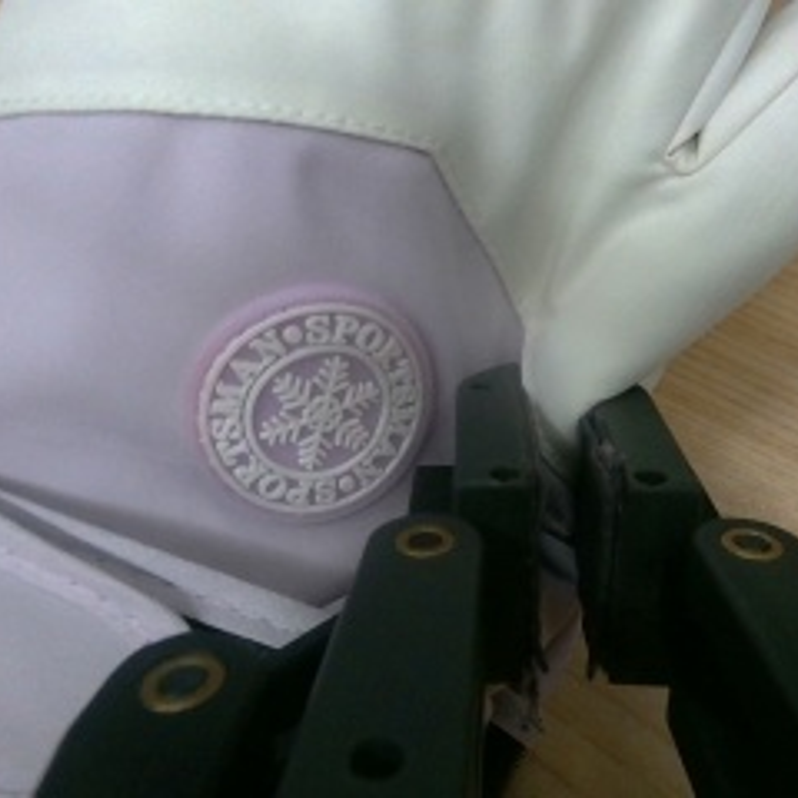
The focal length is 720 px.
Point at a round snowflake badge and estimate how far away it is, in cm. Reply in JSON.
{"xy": [310, 407], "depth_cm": 8.5}
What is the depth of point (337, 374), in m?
0.086
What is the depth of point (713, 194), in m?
0.090
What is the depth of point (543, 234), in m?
0.097
